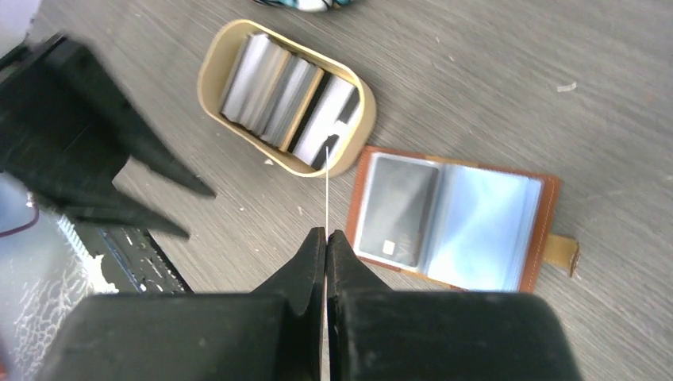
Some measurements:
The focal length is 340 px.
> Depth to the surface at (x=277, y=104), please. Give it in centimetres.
About 33.0 cm
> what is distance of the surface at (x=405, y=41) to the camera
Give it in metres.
About 0.304 m
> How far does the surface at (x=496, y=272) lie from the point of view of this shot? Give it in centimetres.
About 25.7 cm
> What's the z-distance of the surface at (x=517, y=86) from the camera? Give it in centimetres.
About 26.3 cm
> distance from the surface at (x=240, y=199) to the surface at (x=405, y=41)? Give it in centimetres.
About 23.6 cm
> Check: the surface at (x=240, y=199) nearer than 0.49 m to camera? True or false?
True
